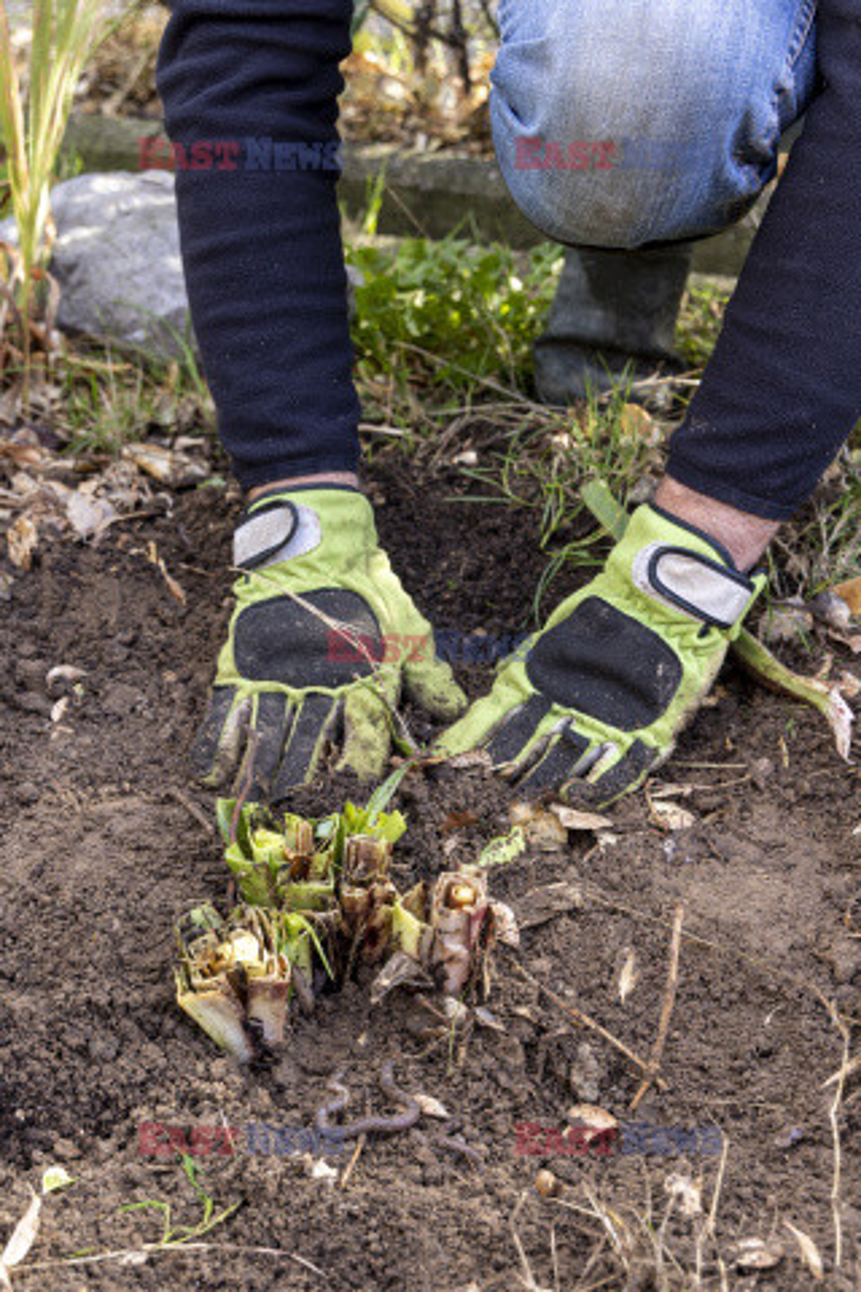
Is the gardening glove at x=614, y=666 nearer to the camera than the dry stick at x=168, y=1250, or the other way round?
A) the gardening glove
B) the dry stick
B) the dry stick
Would you say the gardening glove at x=614, y=666 is wider than 0.5 ft?
A) Yes
B) No
B) No
